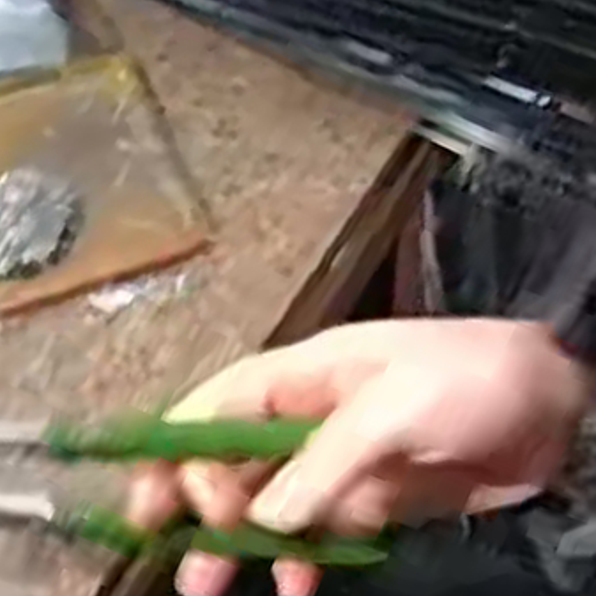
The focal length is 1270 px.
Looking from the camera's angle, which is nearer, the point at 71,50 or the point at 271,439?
the point at 271,439

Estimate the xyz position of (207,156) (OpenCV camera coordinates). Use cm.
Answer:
(-4.2, -6.6, 59.2)

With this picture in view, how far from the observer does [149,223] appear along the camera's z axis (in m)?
0.556

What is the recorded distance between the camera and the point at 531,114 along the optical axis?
569 millimetres

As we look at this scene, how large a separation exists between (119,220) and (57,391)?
86 mm

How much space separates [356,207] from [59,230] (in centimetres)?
13.0

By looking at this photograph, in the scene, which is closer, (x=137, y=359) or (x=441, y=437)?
(x=441, y=437)

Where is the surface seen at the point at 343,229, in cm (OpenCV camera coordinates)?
(2.1, -3.1, 56.5)

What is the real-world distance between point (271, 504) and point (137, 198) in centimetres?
24.1

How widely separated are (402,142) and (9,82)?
185mm

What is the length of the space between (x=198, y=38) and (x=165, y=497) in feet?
1.011

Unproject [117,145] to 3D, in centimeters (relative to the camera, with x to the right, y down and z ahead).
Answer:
(-8.2, -7.0, 58.4)

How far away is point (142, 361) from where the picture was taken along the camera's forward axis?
51.7 centimetres

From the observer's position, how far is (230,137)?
1.953 feet

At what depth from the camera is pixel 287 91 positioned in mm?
603

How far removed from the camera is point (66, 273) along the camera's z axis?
54.3cm

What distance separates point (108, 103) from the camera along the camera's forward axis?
598mm

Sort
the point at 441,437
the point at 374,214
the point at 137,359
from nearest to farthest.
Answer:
1. the point at 441,437
2. the point at 137,359
3. the point at 374,214

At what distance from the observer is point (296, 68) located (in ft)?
1.976

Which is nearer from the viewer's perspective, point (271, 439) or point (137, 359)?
point (271, 439)

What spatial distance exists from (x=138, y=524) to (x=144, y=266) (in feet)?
0.614

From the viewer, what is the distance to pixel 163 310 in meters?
0.531

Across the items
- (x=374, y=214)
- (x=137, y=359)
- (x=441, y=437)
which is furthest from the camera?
(x=374, y=214)
